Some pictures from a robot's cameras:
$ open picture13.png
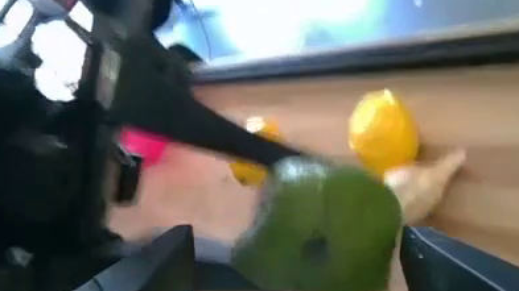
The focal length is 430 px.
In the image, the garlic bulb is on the right.
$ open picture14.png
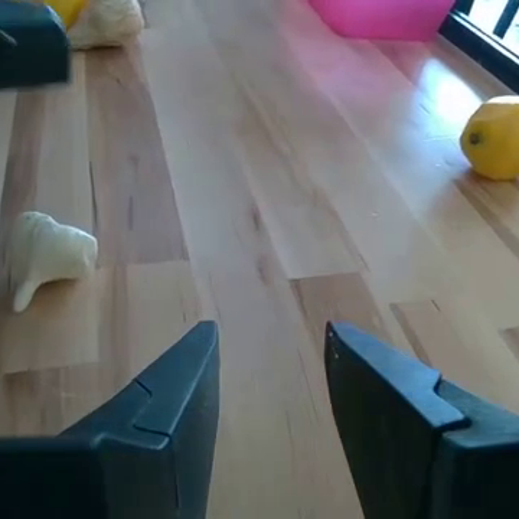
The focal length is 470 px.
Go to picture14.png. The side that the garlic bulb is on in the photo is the left.
